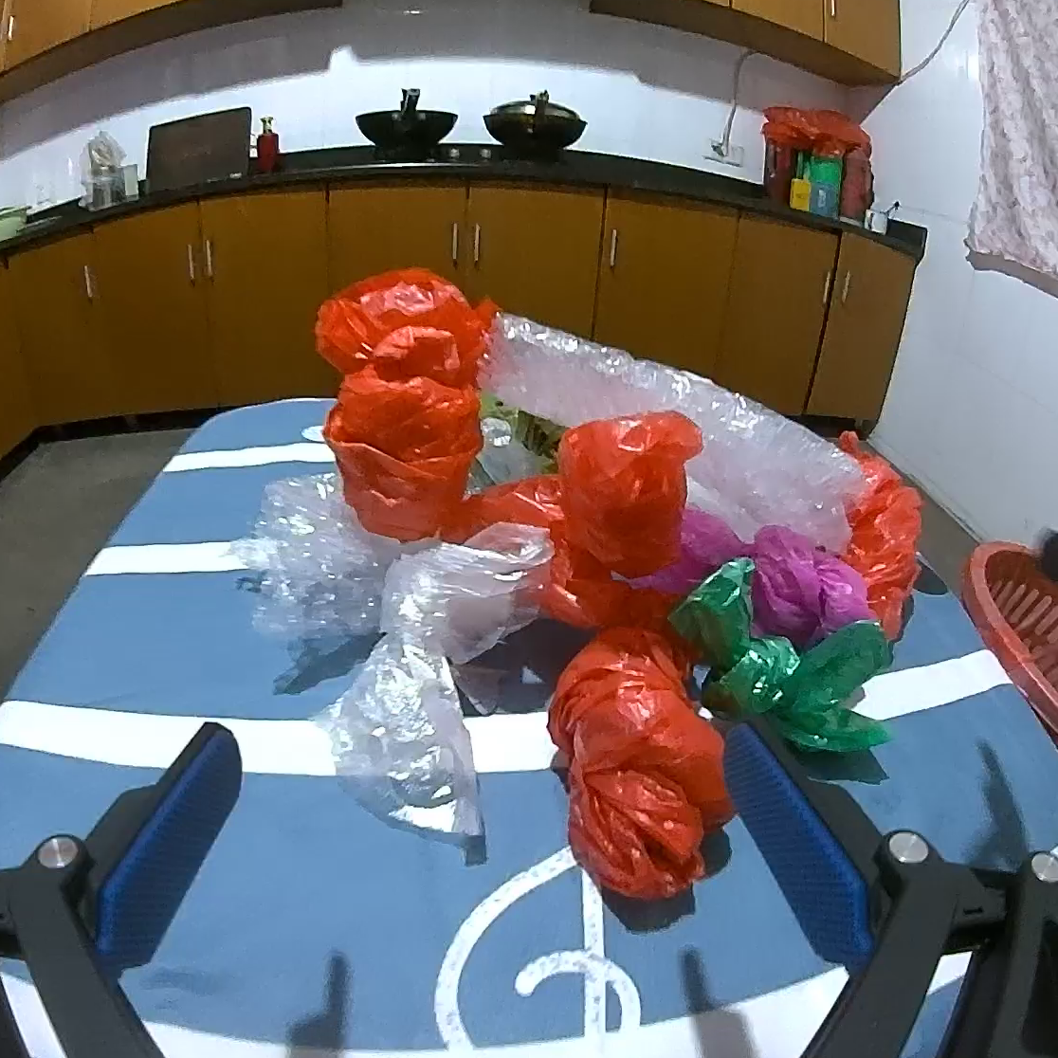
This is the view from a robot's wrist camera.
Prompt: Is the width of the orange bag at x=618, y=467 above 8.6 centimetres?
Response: no

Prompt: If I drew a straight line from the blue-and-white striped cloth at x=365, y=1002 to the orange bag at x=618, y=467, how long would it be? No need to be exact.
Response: 18 centimetres

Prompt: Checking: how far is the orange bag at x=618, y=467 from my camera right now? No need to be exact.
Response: 17 centimetres

